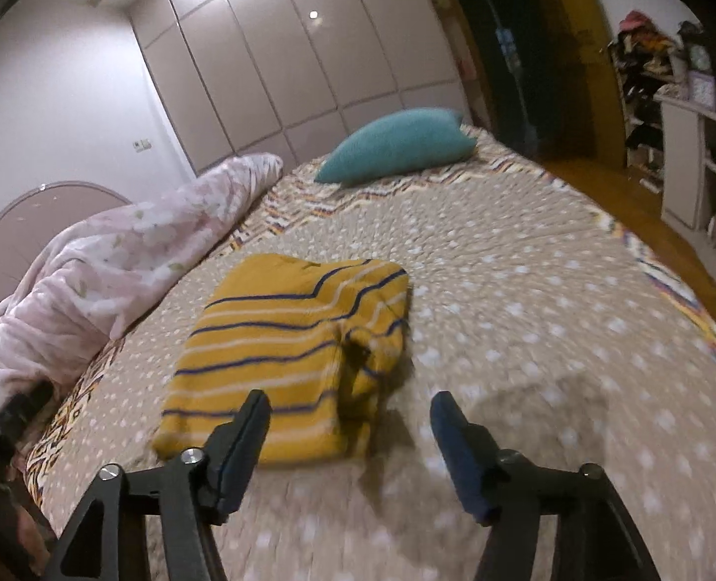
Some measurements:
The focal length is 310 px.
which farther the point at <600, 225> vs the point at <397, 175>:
the point at <397, 175>
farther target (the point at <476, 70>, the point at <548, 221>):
the point at <476, 70>
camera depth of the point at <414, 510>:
14.6 centimeters
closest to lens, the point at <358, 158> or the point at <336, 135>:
the point at <358, 158>
